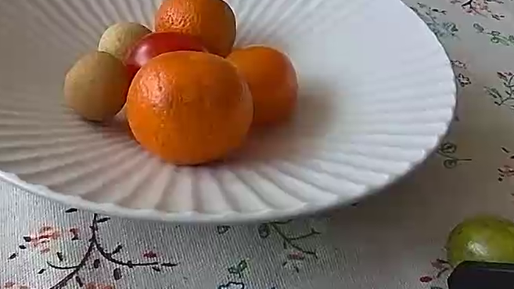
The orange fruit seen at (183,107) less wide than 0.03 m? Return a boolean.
False
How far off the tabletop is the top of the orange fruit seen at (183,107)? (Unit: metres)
0.048 m
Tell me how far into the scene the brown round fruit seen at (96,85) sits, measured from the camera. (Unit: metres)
0.204 m
